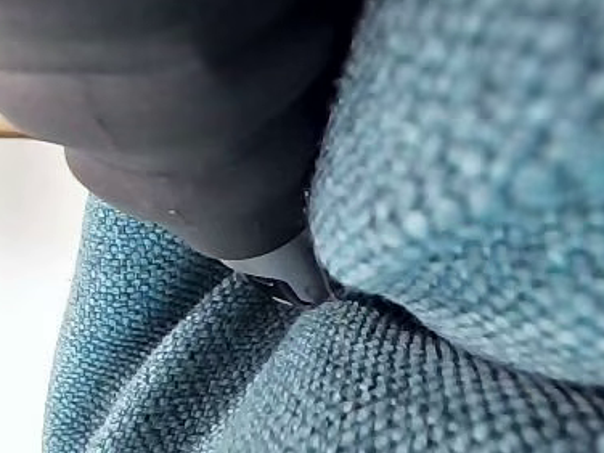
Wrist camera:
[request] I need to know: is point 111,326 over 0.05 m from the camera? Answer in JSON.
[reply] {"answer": true}
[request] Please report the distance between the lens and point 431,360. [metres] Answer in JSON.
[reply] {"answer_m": 0.065}
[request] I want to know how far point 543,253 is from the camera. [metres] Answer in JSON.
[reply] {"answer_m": 0.046}
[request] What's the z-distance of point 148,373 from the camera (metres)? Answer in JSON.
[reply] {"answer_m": 0.089}
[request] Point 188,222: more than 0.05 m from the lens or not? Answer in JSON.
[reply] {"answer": true}
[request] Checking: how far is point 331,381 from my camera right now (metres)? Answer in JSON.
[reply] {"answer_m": 0.067}
